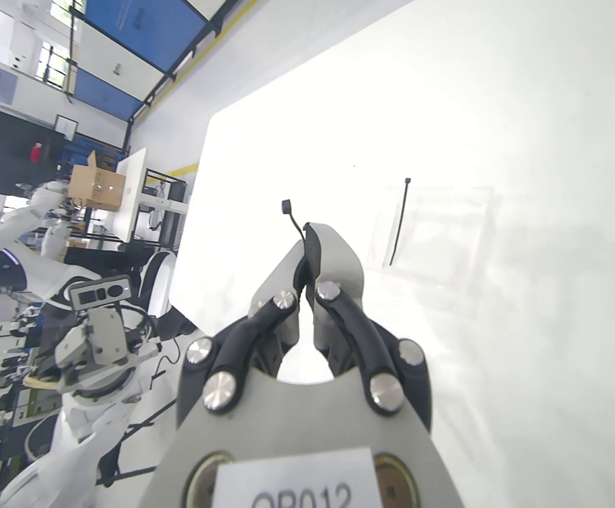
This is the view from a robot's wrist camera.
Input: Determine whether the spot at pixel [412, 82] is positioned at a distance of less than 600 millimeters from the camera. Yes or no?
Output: Yes.
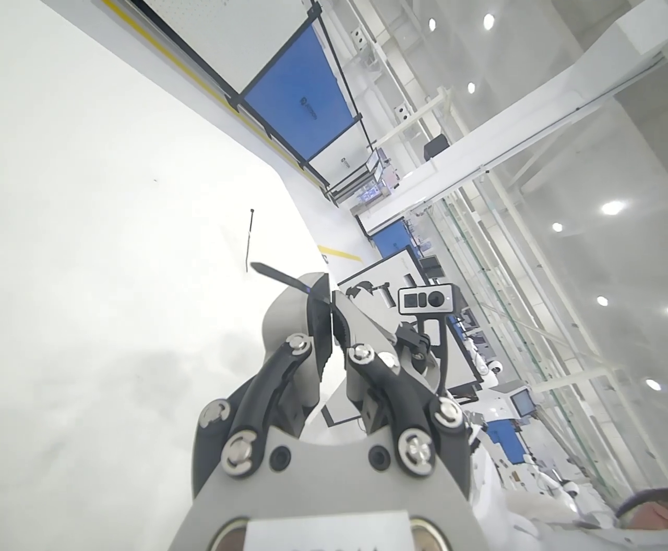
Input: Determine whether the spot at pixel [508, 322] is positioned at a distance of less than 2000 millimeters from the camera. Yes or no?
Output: No.
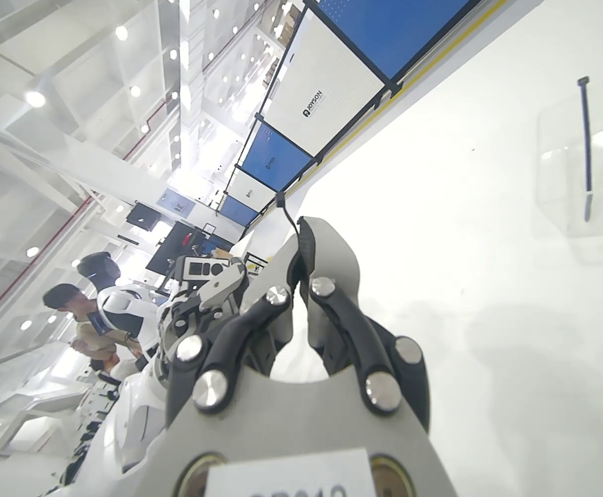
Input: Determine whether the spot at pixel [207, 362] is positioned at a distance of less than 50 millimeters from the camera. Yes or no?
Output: No.
